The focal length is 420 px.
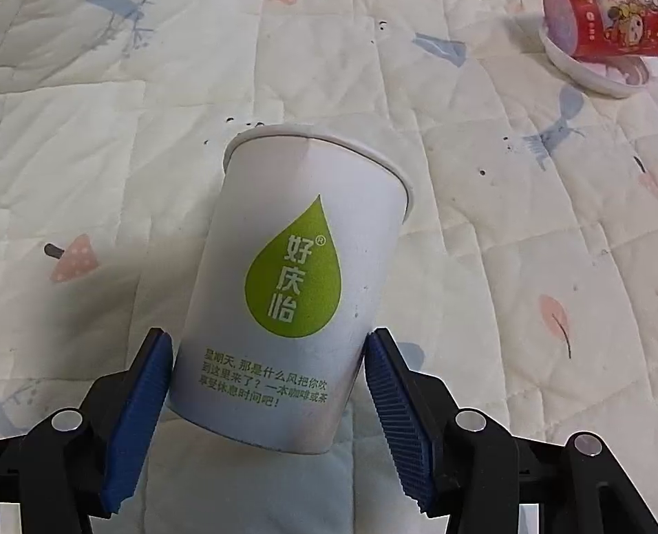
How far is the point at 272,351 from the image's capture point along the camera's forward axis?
0.099m

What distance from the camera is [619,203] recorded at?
0.190 meters

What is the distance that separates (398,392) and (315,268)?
0.035 metres

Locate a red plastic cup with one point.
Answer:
(624, 13)

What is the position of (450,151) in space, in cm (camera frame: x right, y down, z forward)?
(6.4, -5.8, 20.7)

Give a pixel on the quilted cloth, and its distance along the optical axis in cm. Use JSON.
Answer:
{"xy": [60, 75], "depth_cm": 16.1}

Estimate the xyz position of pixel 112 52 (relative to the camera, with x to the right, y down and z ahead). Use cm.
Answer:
(-10.8, -10.9, 17.6)

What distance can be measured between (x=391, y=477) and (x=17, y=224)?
0.198 meters

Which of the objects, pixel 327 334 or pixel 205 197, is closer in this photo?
pixel 327 334

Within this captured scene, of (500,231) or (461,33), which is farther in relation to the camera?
(461,33)

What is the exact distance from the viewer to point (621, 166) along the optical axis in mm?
203

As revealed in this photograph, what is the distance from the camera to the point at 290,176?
10.2cm

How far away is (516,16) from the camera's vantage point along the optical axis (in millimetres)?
285

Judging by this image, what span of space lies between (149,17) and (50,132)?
0.082 meters

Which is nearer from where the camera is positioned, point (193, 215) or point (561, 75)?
point (193, 215)

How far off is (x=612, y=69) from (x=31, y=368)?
1.346 feet

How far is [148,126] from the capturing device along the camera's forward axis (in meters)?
0.193

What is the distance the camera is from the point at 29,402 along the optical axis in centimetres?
14.2

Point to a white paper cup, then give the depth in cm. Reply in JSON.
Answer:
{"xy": [301, 288], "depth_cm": 10.0}

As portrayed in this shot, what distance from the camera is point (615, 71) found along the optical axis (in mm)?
245
